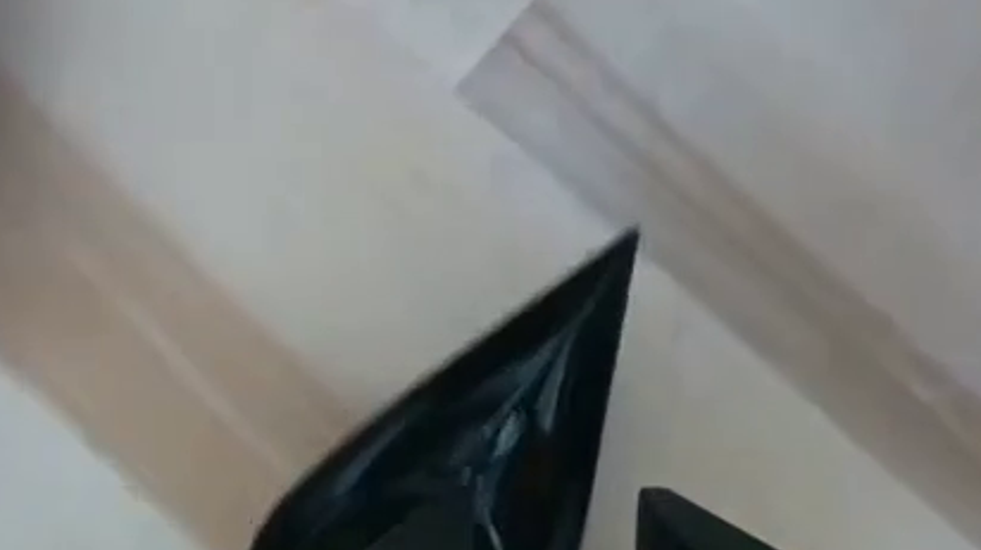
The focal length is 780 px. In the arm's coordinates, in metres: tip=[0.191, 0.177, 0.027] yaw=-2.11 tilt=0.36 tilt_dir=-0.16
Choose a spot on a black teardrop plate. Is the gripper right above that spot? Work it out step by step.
Black teardrop plate: at (477, 444)
Where the gripper would land: (558, 500)
Offset right in the picture ≈ -0.012 m
Offset up in the picture ≈ 0.009 m
Picture right, in the arm's axes = (cos(yaw), sin(yaw)) = (cos(-2.11), sin(-2.11)) = (-0.513, -0.858)
Picture up, in the arm's axes = (-sin(yaw), cos(yaw)) = (0.858, -0.513)
Move = offset right × picture right + offset up × picture up = -0.012 × (-0.513, -0.858) + 0.009 × (0.858, -0.513) = (0.014, 0.006) m
Goal = tip + move = (0.191, 0.177) + (0.014, 0.006) = (0.205, 0.183) m
Distance to move = √(0.014² + 0.006²) = 0.015 m
Lined up (within 0.02 m)? 0.015 < 0.02, so yes
